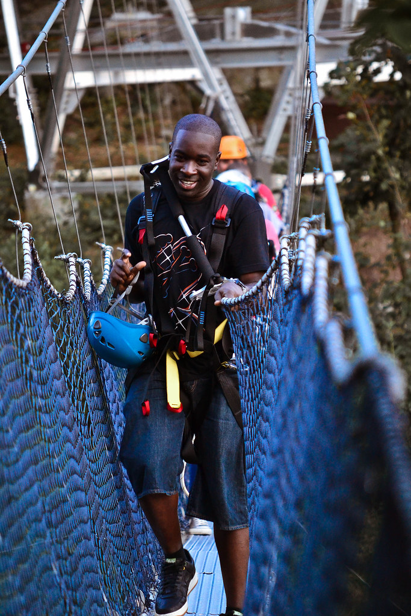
Width of the blue climbing helmet at (121, 334) greater than 0.4 metres? no
Need the closer of the safety harness at (201, 299) and the steel suspension cable at (83, 124) to the camera. the safety harness
How wide is the denim shorts at (165, 450) from the gripper's point of view? Answer in m. 0.4 metres
How long is the safety harness at (201, 299) in actual size? Answer in m. 0.9 metres
Give me the longest visible dimension of the denim shorts at (165, 450). Answer in m. 0.6 metres
Give an estimate of the distance between the black t-shirt at (182, 261) and the steel suspension cable at (83, 124). Answer in m. 1.4 metres
